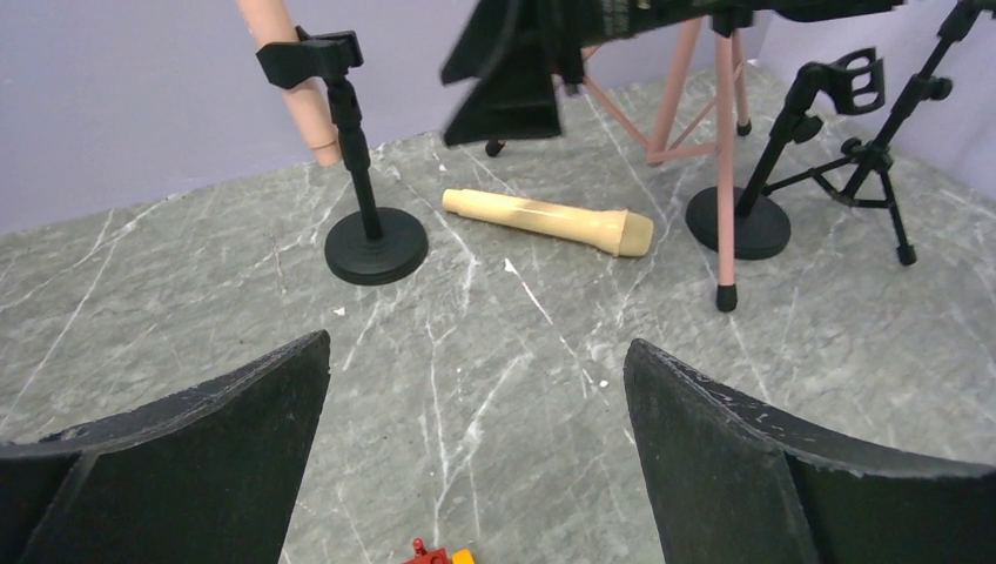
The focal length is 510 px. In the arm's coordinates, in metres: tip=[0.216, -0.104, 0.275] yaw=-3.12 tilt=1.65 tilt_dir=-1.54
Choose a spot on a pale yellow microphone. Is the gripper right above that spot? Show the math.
Pale yellow microphone: pixel (617, 229)
Where the gripper would land: below the picture
Error right in the picture ≈ 0.130 m
Error up in the picture ≈ 0.311 m
Picture right, in the arm's axes = (cos(yaw), sin(yaw)) = (cos(-3.12), sin(-3.12)) = (-1.000, -0.022)
Picture up, in the arm's axes = (-sin(yaw), cos(yaw)) = (0.022, -1.000)
Move = error right × picture right + error up × picture up = 0.130 × (-1.000, -0.022) + 0.311 × (0.022, -1.000) = (-0.123, -0.314) m
Target = tip + move = (0.216, -0.104) + (-0.123, -0.314) = (0.093, -0.418) m
Length of the move = √((-0.123)² + (-0.314)²) = 0.337 m
Lined up (within 0.02 m)? 0.337 ≥ 0.02, so no
